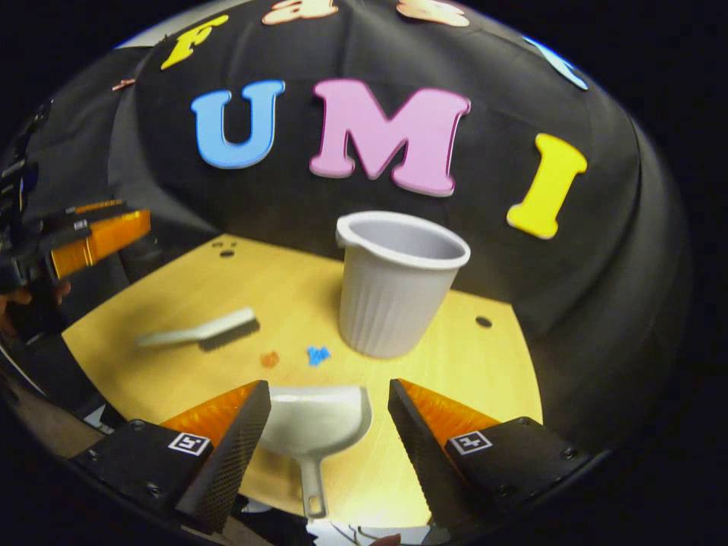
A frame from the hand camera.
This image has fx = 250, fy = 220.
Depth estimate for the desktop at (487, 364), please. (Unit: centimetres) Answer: Approximately 45.5 centimeters
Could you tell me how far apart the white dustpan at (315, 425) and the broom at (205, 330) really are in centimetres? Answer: Approximately 26.0 centimeters
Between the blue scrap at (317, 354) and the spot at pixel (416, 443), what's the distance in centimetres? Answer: Approximately 37.4 centimeters
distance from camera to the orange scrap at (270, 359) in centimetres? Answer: Approximately 40.0 centimeters
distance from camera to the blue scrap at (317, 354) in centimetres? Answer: Approximately 43.2 centimeters
